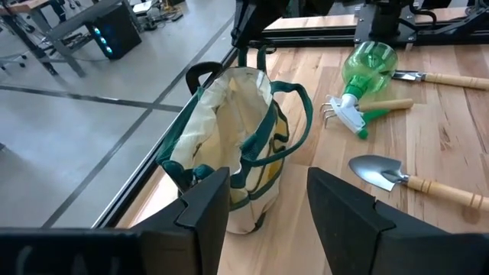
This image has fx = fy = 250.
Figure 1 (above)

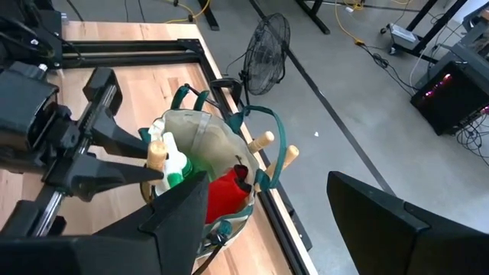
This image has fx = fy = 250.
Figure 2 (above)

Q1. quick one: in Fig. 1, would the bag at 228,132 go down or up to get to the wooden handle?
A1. down

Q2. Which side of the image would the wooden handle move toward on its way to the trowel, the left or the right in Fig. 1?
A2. left

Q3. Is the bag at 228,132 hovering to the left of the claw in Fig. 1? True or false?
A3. true

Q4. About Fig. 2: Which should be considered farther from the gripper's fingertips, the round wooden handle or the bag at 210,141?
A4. the bag

